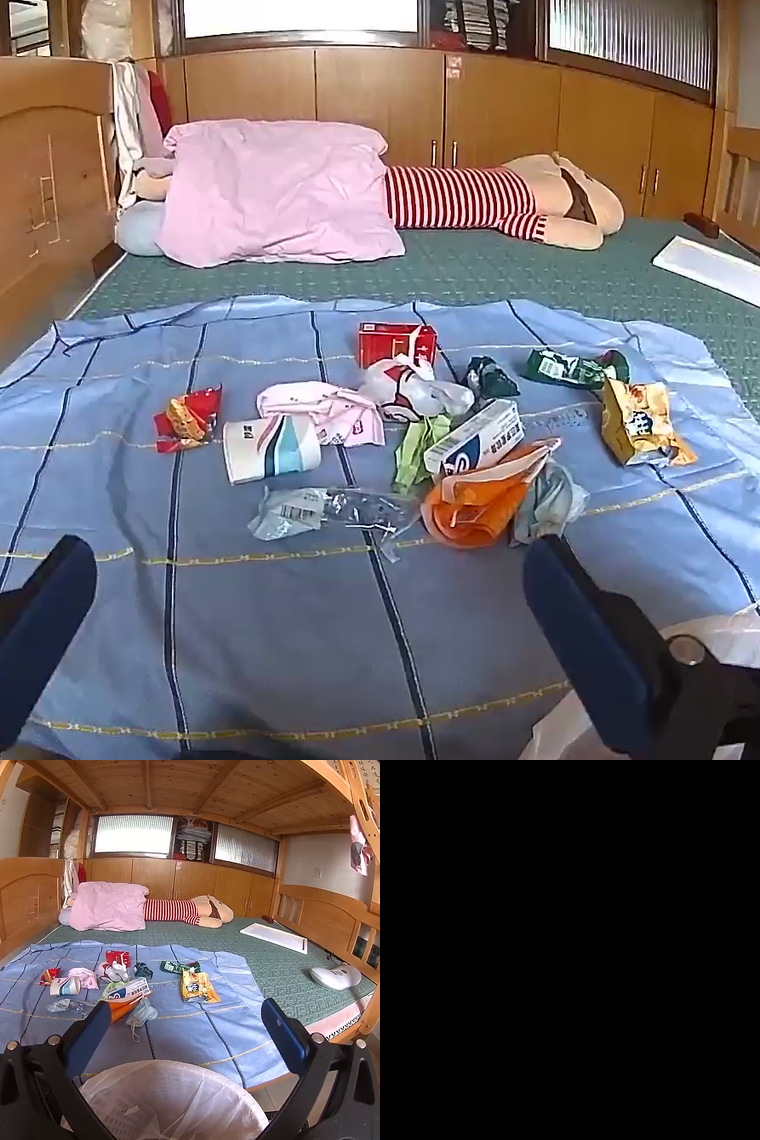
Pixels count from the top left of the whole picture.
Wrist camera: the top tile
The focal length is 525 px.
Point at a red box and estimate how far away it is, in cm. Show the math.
Position in the image: (397, 343)
Endpoints: (356, 345), (438, 345)
Size in pixels = 438 − 356 = 82 px
Actual size ≈ 10.0 cm
Distance = focal length × actual size / size in pixels = 525 × 10.0 / 82 = 64.0 cm
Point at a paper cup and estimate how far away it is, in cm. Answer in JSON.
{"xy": [269, 450], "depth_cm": 47.1}
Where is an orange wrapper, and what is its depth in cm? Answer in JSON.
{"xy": [477, 502], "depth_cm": 38.7}
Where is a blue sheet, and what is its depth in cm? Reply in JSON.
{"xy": [243, 612], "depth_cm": 36.8}
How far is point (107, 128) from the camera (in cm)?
105.4
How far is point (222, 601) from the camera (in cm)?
37.7
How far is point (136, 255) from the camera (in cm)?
110.6
